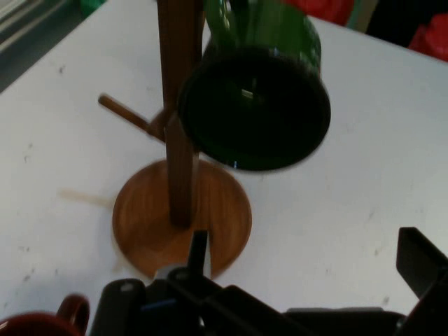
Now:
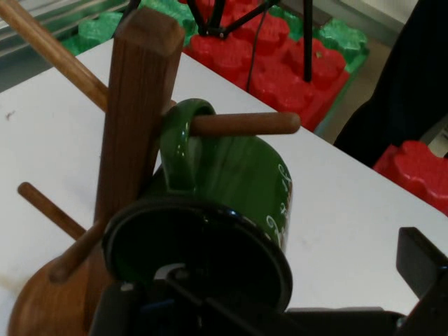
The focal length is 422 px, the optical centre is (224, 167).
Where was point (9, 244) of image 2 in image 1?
[94, 173]
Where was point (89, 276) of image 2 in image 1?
[169, 167]
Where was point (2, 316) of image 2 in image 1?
[105, 226]
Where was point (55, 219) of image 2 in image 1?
[132, 120]
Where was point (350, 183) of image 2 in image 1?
[383, 65]
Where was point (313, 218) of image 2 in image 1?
[352, 103]
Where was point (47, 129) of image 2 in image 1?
[95, 76]
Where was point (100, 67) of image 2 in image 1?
[125, 11]
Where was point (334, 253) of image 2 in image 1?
[377, 129]
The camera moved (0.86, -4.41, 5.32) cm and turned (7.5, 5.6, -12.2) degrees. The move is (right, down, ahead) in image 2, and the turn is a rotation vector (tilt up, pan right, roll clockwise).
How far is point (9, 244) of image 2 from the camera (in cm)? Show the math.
Same point in image 1: (94, 173)
Lens distortion: small
Without the rotation = (94, 173) rotated by (-7.5, -5.6, 12.2) degrees = (42, 196)
Disparity in y = 196 − 244 = -48 px
Pixels from centre = 196 − 167 = 29 px
Depth = (focal length × move down − pixels from centre × move ahead) ÷ disparity = (422 × (-4.41) − 29 × 5.32) ÷ (-48) = (-1861.02 − 154.28) ÷ (-48) = -2015.3 ÷ (-48) = 42.0 cm
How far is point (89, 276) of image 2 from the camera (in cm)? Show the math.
Same point in image 1: (169, 167)
Lens distortion: small
Without the rotation = (169, 167) rotated by (-7.5, -5.6, 12.2) degrees = (121, 206)
Disparity in y = 206 − 276 = -70 px
Pixels from centre = 206 − 167 = 39 px
Depth = (focal length × move down − pixels from centre × move ahead) ÷ disparity = (422 × (-4.41) − 39 × 5.32) ÷ (-70) = (-1861.02 − 207.48) ÷ (-70) = -2068.5 ÷ (-70) = 29.6 cm
